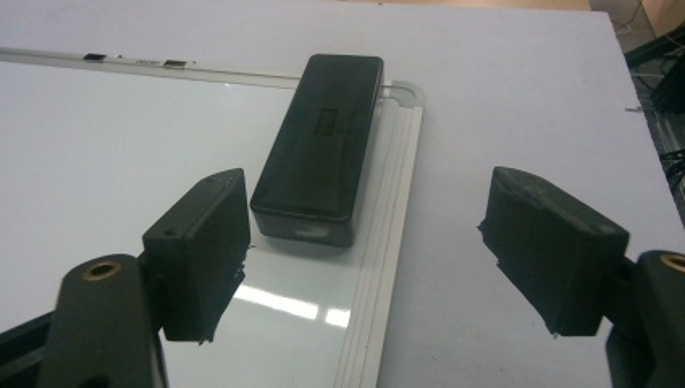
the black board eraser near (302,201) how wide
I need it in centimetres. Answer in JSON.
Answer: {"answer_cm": 5}
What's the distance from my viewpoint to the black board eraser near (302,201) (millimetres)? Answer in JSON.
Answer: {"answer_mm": 167}
